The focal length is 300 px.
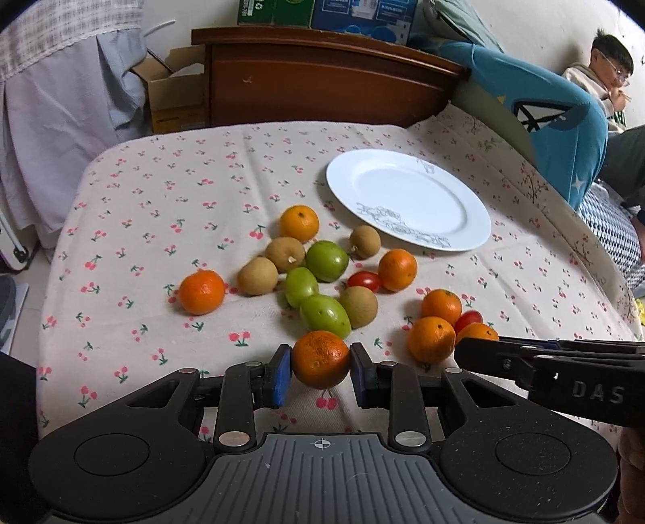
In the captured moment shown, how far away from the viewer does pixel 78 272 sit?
19.6 centimetres

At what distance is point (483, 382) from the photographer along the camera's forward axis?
0.085 meters

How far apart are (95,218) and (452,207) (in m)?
0.404

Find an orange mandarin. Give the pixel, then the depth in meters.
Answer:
[321,359], 0.136 meters

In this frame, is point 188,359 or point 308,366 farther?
point 188,359

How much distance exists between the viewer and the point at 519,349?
0.117 m

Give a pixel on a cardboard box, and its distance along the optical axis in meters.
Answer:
[173,97], 0.485 meters

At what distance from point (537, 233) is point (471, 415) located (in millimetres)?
405

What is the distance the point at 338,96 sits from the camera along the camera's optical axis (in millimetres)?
457

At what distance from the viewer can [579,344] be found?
0.126 meters

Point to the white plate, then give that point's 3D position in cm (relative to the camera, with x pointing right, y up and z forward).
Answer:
[407, 198], at (9.9, 9.5, 33.7)

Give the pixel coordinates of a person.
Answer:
(605, 81)

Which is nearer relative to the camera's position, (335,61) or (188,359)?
(188,359)

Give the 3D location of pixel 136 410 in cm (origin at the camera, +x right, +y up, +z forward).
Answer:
(-4.9, -3.5, 6.3)

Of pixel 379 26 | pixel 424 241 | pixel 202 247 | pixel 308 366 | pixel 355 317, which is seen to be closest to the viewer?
pixel 308 366

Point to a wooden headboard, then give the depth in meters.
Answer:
(323, 77), 0.425 meters

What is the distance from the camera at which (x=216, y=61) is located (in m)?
0.368

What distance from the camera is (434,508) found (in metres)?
0.039

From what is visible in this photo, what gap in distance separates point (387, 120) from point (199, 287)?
48.8 cm

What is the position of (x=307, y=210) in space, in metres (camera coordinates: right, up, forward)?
(-0.014, 0.058, 0.252)

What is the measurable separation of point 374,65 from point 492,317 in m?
0.443

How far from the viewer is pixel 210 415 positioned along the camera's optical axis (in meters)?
0.150
